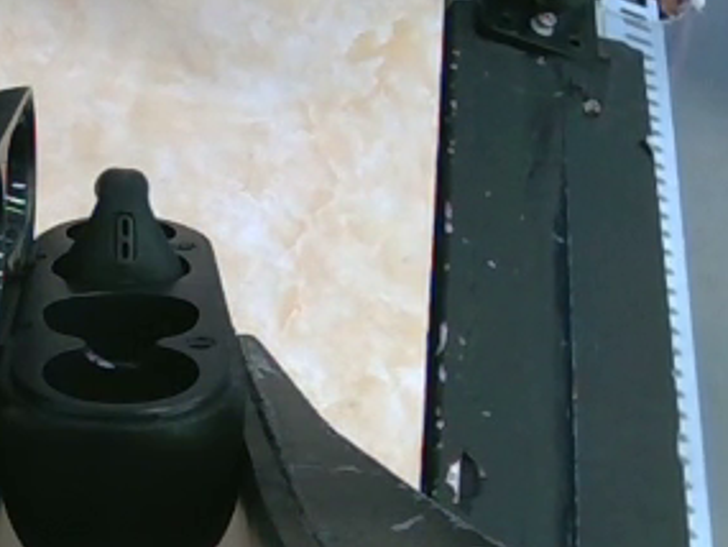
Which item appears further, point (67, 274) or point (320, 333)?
point (320, 333)

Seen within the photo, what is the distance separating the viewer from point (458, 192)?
1.808 ft

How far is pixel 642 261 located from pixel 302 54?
7.60 inches

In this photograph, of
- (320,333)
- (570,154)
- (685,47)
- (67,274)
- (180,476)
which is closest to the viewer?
(180,476)

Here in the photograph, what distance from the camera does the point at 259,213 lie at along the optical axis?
496 mm

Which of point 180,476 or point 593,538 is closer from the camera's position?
point 180,476

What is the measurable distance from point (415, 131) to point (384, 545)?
1.604 ft

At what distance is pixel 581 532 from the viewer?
19.14 inches

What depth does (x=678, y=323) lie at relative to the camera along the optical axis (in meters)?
0.567

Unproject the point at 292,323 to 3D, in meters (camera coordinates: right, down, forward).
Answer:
(-0.032, 0.021, 0.478)

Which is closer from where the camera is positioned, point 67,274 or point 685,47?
point 67,274

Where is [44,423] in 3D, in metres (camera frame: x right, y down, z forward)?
(-0.029, 0.014, 0.099)

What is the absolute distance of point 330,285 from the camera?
496mm

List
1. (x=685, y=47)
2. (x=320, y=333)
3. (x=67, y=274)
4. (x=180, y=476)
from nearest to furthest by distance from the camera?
(x=180, y=476)
(x=67, y=274)
(x=320, y=333)
(x=685, y=47)

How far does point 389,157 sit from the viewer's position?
546mm

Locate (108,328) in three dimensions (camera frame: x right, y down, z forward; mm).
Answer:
(-28, 6, 118)

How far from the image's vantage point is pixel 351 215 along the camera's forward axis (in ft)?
1.704

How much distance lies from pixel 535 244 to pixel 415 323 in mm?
84

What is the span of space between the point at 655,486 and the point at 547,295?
95mm

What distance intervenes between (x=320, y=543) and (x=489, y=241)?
0.470m

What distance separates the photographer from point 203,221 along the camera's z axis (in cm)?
48.1

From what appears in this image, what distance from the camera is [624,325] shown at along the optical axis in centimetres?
55.3

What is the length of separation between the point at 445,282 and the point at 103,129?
0.559 feet
